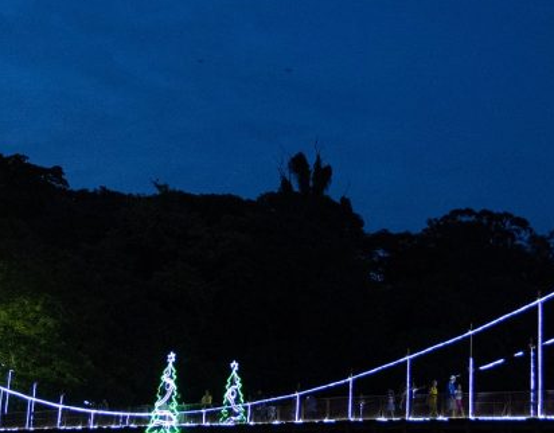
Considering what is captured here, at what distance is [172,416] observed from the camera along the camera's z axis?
45057 millimetres

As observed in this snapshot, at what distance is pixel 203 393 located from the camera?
64678 millimetres

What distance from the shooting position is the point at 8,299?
58.3 meters

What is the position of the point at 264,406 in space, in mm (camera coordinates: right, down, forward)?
(-526, 8022, 46979)

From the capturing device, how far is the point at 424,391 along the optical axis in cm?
5617

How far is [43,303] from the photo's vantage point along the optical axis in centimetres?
5888

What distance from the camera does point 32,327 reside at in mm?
58702

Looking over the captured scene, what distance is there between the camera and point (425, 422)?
33883 mm

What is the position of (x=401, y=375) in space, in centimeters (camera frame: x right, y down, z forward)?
(733, 938, 6530)

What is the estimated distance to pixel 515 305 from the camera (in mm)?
71217

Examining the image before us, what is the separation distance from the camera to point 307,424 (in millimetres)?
37796
